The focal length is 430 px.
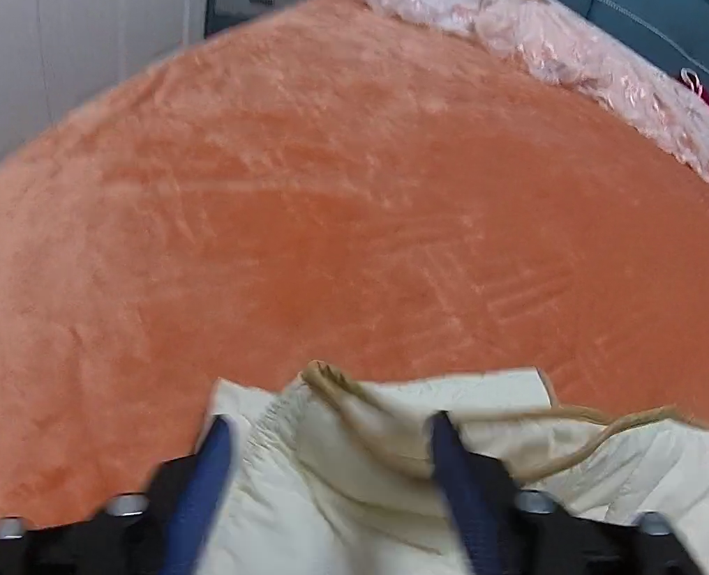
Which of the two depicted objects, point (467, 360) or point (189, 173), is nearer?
point (467, 360)

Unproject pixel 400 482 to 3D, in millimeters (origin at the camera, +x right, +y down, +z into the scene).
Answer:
(21, 85, 174)

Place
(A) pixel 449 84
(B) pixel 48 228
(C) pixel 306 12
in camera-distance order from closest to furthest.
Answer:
(B) pixel 48 228 < (A) pixel 449 84 < (C) pixel 306 12

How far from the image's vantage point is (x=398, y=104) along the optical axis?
557 mm

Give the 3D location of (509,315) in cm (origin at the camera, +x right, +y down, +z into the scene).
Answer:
(12.5, 2.1, 33.0)

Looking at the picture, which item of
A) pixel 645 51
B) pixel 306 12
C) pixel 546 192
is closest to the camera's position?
pixel 546 192

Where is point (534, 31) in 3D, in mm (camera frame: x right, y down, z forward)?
(527, -744, 1007)

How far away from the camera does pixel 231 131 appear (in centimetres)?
40.4

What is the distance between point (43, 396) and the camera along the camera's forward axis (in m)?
0.187

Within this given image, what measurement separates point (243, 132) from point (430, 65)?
516mm

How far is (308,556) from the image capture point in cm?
15.6

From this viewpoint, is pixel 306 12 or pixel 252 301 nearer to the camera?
pixel 252 301

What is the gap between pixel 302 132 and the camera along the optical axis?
43.4 centimetres

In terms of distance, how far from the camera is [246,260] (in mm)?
295

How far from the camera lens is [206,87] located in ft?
1.516

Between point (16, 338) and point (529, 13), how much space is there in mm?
1408

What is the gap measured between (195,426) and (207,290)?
0.094 metres

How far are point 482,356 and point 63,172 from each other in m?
0.377

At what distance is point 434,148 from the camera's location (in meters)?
0.489

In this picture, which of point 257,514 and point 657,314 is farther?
point 657,314

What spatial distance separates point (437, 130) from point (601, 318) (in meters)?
0.313

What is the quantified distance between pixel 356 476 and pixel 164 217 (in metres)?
0.235

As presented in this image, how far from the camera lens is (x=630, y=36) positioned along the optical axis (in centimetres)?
118.8
